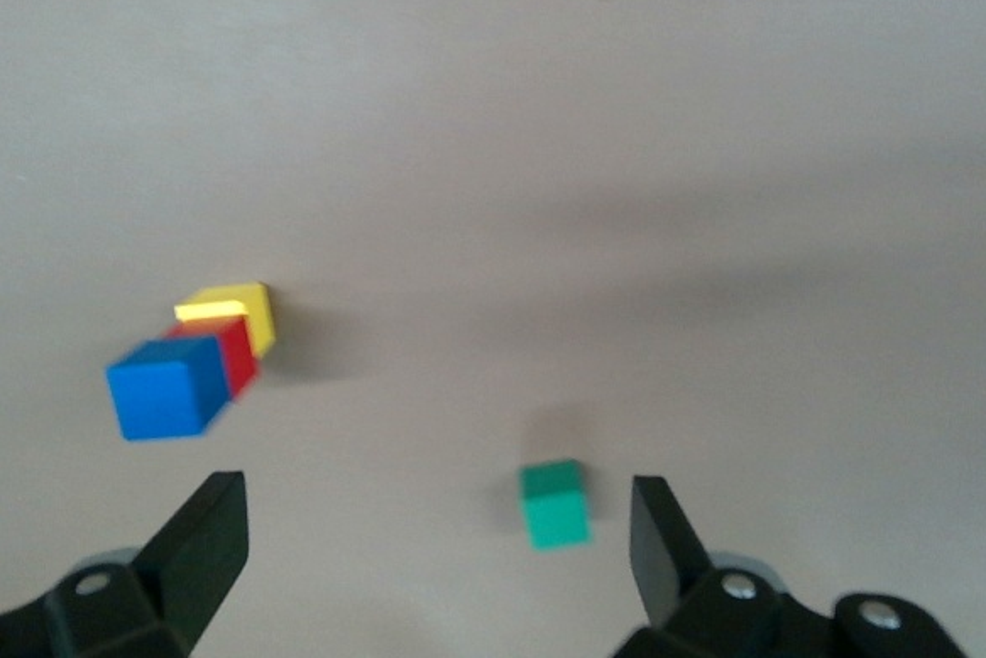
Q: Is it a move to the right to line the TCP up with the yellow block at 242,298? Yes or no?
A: No.
